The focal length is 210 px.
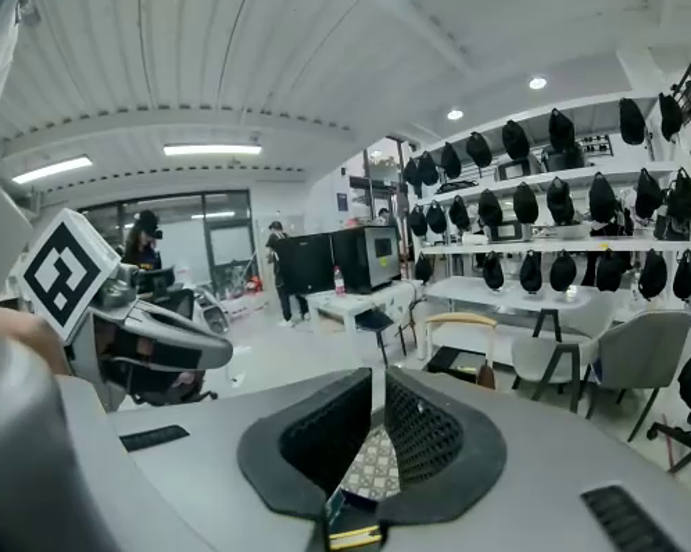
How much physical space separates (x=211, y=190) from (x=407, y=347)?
4.553m

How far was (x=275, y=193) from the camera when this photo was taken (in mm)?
4358

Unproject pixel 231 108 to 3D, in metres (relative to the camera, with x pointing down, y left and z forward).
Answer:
(-1.960, 1.428, 1.955)

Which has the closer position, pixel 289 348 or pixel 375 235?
pixel 375 235

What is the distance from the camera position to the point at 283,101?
202.5 centimetres

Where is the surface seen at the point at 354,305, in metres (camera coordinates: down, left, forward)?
(0.191, -0.056, 1.327)

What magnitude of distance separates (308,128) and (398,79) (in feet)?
4.441

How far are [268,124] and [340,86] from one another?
1.009 m

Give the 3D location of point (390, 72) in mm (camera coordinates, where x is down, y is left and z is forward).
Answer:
(-2163, -419, 1631)

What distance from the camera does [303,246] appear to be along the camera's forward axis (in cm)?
161.9

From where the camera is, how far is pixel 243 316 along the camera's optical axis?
3.910 meters

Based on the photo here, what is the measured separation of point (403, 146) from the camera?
20.763 ft

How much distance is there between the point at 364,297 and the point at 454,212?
89.5cm

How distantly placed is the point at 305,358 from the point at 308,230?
128.15 inches

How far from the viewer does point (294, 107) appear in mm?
2175

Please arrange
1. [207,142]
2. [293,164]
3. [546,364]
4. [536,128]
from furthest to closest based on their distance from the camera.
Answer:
[293,164]
[207,142]
[536,128]
[546,364]

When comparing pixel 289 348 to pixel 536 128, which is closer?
pixel 536 128

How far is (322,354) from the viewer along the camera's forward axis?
2268mm

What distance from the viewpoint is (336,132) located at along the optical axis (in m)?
2.750

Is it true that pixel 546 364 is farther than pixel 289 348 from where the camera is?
No

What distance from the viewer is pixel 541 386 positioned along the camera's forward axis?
0.658 meters

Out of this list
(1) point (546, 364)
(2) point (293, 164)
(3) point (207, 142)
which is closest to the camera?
(1) point (546, 364)

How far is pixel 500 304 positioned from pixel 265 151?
4.019 metres
